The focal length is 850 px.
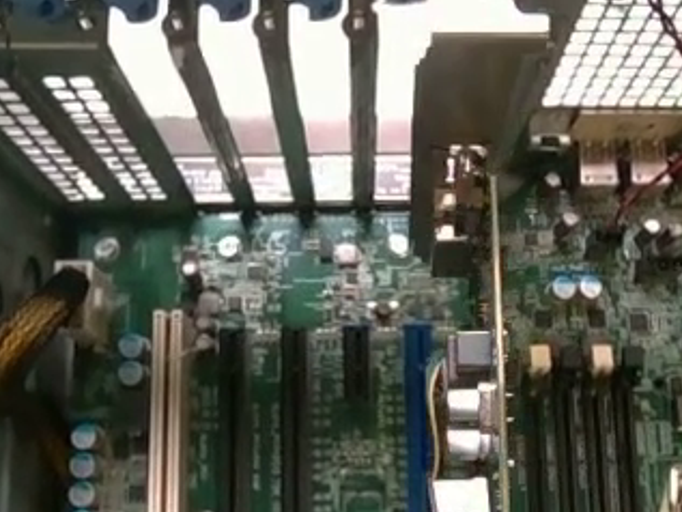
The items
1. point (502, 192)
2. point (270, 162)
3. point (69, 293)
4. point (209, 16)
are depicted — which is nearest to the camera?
point (209, 16)

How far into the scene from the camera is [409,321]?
0.947 feet

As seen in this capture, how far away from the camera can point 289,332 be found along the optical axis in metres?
0.281

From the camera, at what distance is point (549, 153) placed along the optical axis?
0.285m

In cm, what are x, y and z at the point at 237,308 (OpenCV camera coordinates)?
(-3.5, 1.8, 29.1)

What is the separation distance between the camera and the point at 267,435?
279mm

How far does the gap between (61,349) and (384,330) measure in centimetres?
10.7

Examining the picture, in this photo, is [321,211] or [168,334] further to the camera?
[321,211]

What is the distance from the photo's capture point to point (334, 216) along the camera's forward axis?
11.88 inches

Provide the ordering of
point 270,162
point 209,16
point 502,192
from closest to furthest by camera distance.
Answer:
point 209,16
point 270,162
point 502,192

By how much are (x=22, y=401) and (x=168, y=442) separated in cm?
4.5

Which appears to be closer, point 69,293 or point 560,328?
point 69,293

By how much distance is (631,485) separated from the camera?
0.267 meters

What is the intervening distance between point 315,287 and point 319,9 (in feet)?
0.391

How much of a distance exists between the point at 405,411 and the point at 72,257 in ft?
0.414

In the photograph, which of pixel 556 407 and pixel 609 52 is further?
pixel 556 407

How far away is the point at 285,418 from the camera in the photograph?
0.274 meters

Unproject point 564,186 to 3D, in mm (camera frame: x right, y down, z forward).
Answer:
(79, -25, 298)

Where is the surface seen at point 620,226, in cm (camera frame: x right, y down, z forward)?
(9.3, -1.0, 27.7)

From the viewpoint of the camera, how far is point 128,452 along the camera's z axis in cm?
27.7

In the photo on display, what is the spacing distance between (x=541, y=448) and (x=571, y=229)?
0.076 meters

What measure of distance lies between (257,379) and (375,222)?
0.069 meters

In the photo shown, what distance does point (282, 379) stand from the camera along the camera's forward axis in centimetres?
28.0
